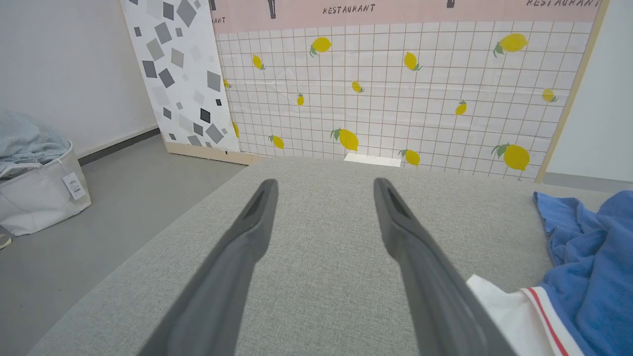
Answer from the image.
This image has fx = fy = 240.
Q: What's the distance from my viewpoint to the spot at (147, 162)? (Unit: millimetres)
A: 1418 millimetres.
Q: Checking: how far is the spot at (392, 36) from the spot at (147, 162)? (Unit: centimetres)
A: 146.7 centimetres.
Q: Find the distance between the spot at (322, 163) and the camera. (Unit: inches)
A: 19.1 inches.
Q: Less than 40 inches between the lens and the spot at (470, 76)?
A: Yes.
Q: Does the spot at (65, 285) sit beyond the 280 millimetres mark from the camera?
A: Yes.
